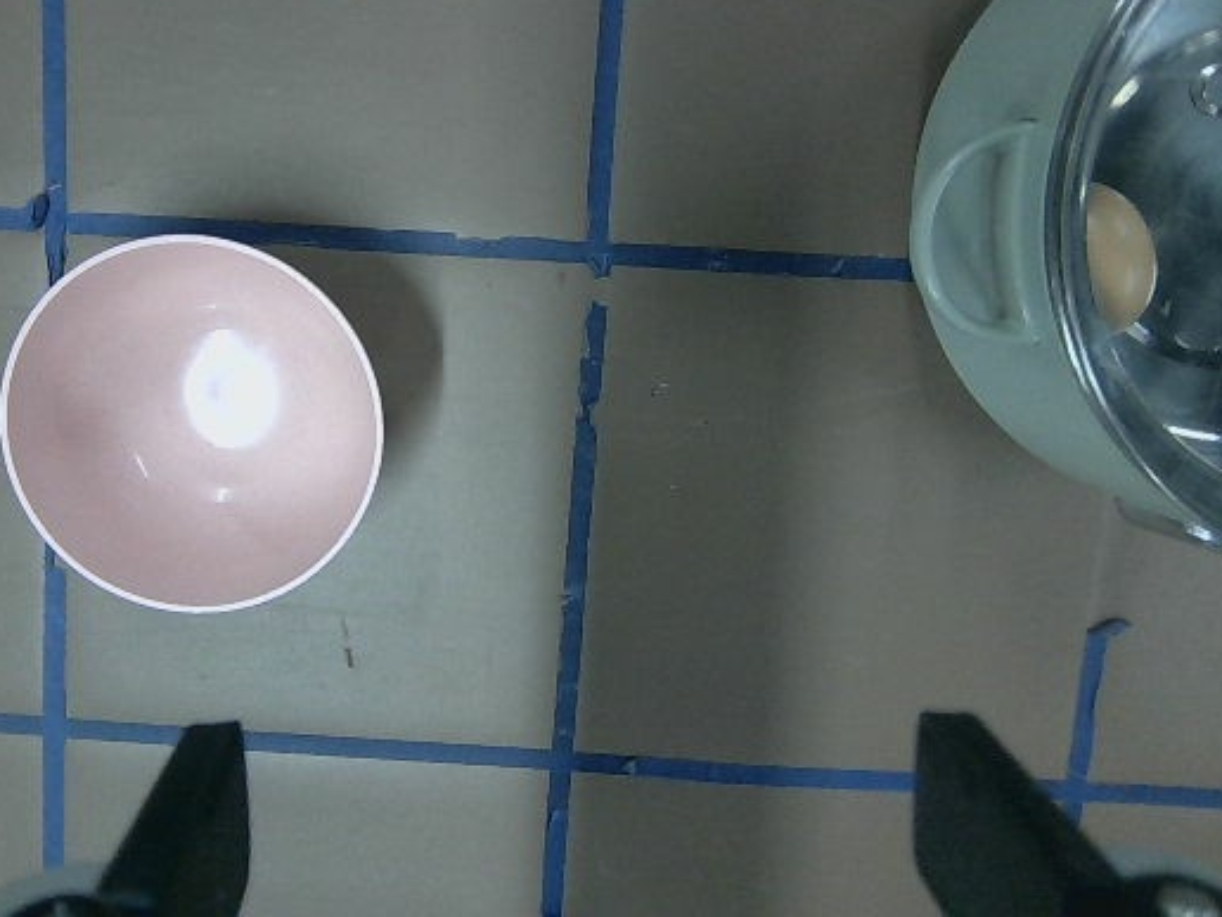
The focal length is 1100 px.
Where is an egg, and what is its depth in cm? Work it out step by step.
Position in the image: (1121, 242)
Endpoints: (1122, 195), (1122, 330)
Apparent size = 330 - 195 = 135 px
Actual size ≈ 5.0 cm
Distance from the camera = focal length · actual size / apparent size = 1100 · 5.0 / 135 = 40.7 cm
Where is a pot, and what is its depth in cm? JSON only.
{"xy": [1078, 152], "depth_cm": 33.9}
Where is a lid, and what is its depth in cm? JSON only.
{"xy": [1147, 157], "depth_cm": 43.4}
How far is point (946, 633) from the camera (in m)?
0.50
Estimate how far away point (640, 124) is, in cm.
47.1
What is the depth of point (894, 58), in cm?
46.5
